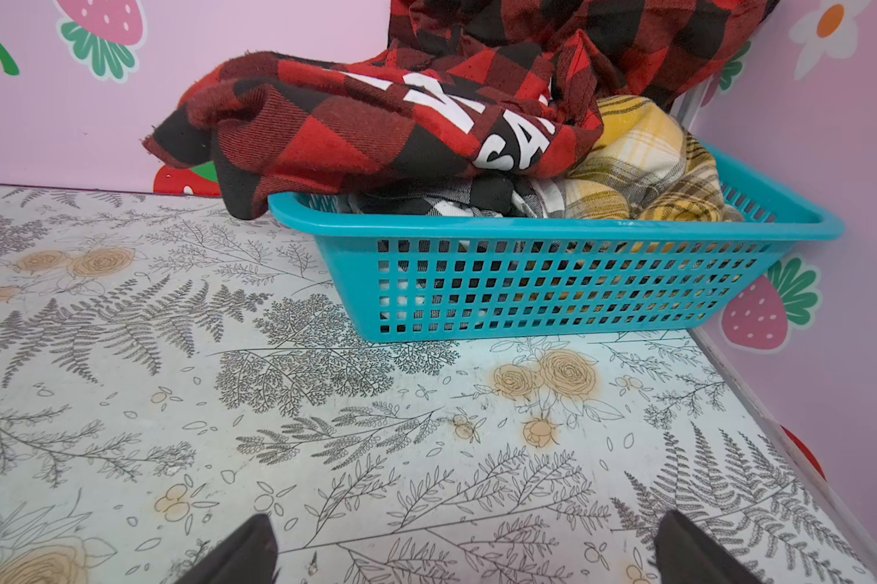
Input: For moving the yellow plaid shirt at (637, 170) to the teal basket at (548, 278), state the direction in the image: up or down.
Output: Down
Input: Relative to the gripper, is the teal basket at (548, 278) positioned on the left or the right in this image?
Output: Right
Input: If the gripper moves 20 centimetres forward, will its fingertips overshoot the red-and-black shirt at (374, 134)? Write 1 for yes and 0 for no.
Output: 1
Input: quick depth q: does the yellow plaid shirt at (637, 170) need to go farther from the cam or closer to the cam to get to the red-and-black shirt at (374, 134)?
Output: Closer
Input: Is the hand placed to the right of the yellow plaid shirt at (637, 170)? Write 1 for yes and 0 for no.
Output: 0
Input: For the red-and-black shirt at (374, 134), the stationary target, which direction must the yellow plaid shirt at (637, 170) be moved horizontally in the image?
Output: Left
